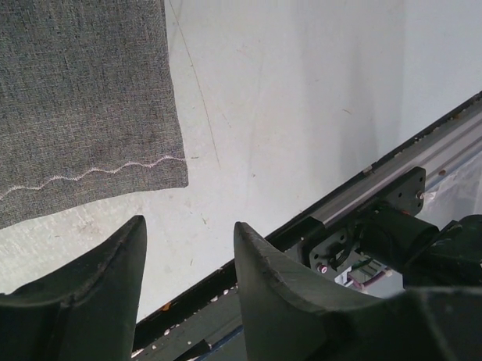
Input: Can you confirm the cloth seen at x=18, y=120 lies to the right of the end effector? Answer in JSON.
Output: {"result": false}
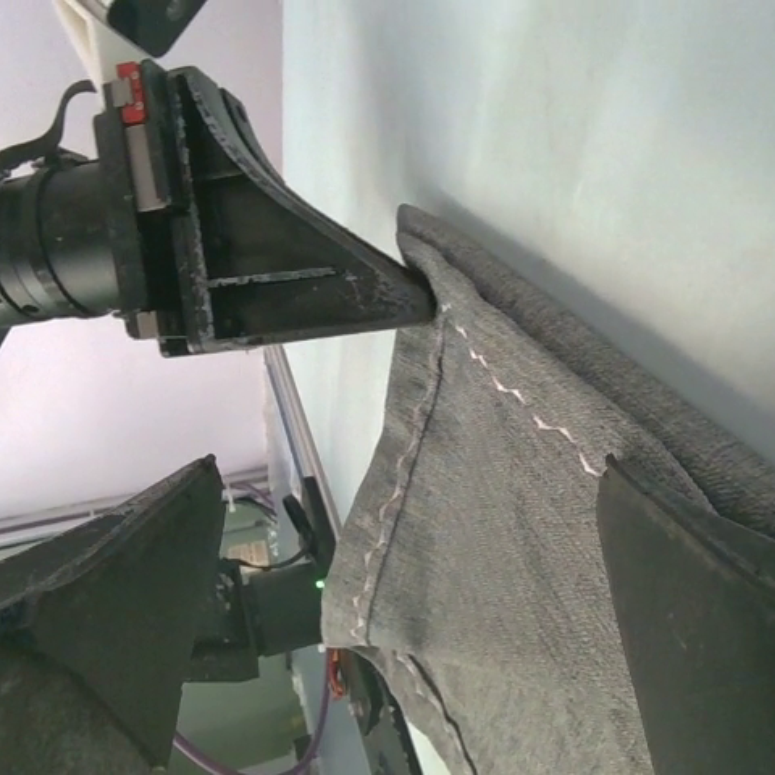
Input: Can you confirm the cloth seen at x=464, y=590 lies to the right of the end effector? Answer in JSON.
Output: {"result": true}
